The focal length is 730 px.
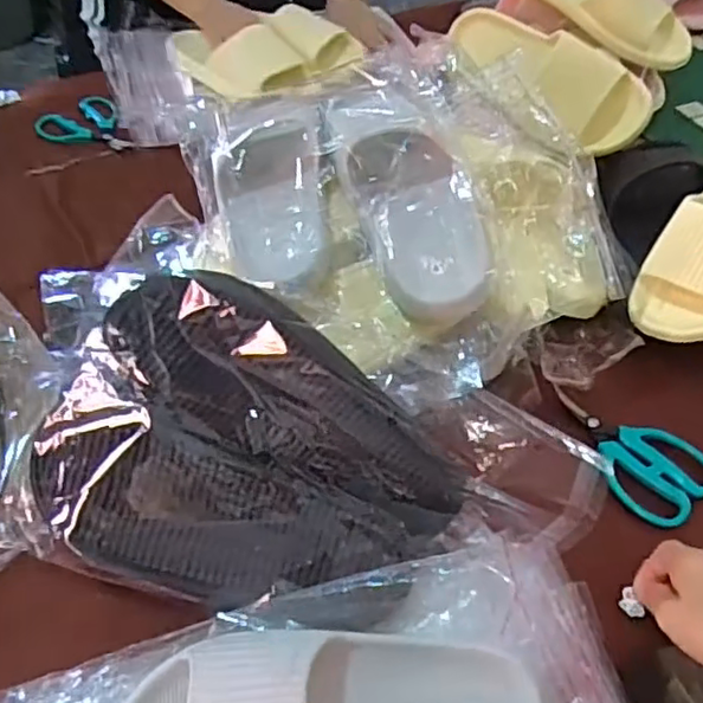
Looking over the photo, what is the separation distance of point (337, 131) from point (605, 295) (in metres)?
0.29

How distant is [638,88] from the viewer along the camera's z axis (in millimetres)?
816

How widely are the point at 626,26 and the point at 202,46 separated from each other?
59.8 centimetres

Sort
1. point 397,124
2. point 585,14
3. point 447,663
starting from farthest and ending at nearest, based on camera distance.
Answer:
point 585,14, point 397,124, point 447,663

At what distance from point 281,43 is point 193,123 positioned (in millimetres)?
431

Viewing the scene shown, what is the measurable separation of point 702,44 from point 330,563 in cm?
103.8

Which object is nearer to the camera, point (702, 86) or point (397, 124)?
point (397, 124)

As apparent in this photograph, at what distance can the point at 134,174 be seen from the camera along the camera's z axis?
0.95 metres

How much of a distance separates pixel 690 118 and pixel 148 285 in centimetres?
80.3

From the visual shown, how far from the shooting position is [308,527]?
51.3 cm

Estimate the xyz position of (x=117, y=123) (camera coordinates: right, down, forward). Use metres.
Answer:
(-0.323, -0.315, 1.004)

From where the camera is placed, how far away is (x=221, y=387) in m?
0.51

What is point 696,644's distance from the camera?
17.23 inches

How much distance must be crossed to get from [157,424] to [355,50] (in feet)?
2.54

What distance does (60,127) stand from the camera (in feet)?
3.30

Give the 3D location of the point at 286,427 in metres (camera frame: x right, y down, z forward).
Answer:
(-0.046, 0.054, 0.515)

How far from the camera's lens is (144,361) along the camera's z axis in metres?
0.51

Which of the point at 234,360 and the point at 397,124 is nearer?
the point at 234,360

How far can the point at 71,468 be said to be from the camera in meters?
0.52

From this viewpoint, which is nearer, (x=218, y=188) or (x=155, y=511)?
(x=155, y=511)

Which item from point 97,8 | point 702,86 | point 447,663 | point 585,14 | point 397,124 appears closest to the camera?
point 447,663

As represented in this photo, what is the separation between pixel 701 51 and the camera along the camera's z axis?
1.13 metres

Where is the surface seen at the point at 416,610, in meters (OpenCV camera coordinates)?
(0.046, 0.183, 0.515)
